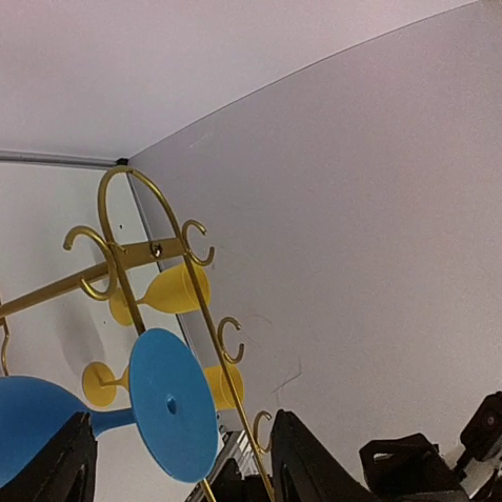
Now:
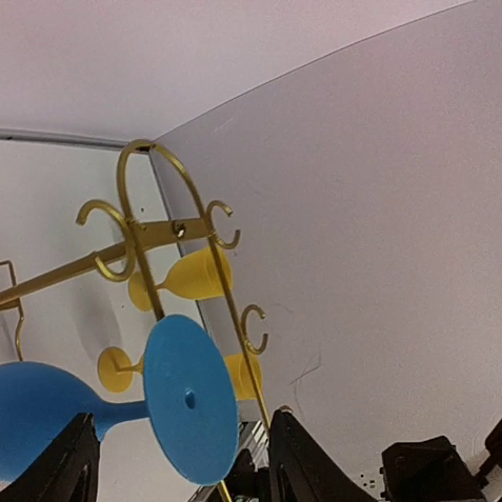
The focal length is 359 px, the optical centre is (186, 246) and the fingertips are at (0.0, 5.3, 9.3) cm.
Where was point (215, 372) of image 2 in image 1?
[194, 380]
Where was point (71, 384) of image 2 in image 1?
[59, 397]
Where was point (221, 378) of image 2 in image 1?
[200, 386]
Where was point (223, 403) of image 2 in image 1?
[203, 409]
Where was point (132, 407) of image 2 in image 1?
[119, 415]
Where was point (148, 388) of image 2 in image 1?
[134, 396]
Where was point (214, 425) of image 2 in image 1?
[195, 429]
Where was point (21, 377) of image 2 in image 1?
[11, 390]
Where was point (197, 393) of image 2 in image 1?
[178, 399]
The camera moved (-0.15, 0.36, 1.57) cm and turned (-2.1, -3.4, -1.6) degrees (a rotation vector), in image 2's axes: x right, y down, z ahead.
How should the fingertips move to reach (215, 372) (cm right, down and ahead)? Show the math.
In image 1: (194, 380)
Lens distortion: small
Without the rotation = (194, 380) rotated by (2.1, 3.4, 1.6) degrees = (212, 366)
Disparity in y = 366 - 372 = -6 px, too small to triangulate
Estimated depth ≈ 16.0 cm
Right of the camera ≈ 1.3 cm
Down from the camera ≈ 5.9 cm
Offset = (right, down, depth) - fingertips = (1.3, 5.9, 16.0) - (0.0, 5.3, 9.3) = (1.3, 0.6, 6.7) cm
If I closed now, would that point be between the fingertips? no
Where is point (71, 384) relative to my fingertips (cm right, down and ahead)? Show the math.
In image 1: (59, 397)
Lens distortion: too large to triangulate
Estimated depth ≈ 16.1 cm
Right of the camera ≈ -5.7 cm
Down from the camera ≈ 6.8 cm
Offset = (right, down, depth) - fingertips = (-5.7, 6.8, 16.1) - (0.0, 5.3, 9.3) = (-5.7, 1.5, 6.8) cm
If I closed now, would that point be between the fingertips? no
